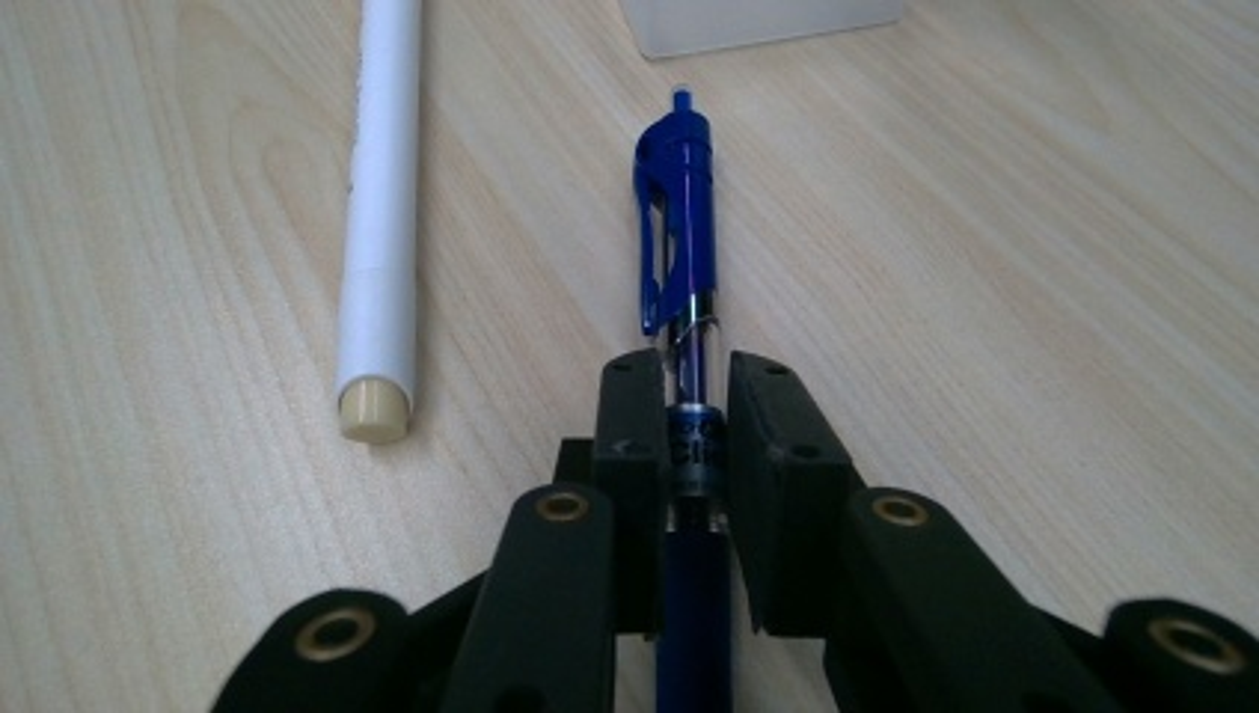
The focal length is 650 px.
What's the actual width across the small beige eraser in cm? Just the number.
1.1
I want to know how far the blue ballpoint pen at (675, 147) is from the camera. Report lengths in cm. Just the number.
11.6
